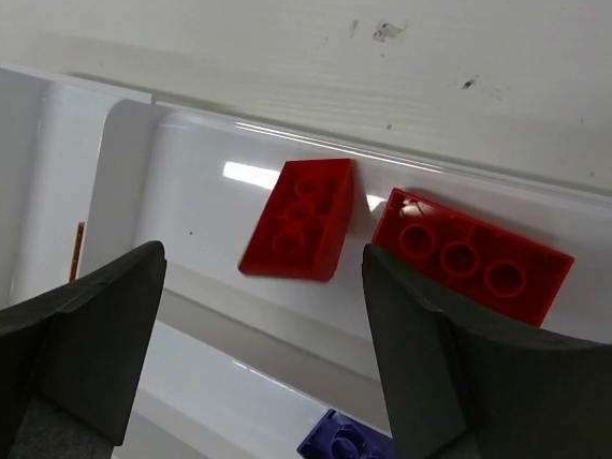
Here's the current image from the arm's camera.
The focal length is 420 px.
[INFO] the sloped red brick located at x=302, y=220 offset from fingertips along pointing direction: 2.5 cm
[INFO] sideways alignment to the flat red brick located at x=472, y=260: 7.6 cm to the right
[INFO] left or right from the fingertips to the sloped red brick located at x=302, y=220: right
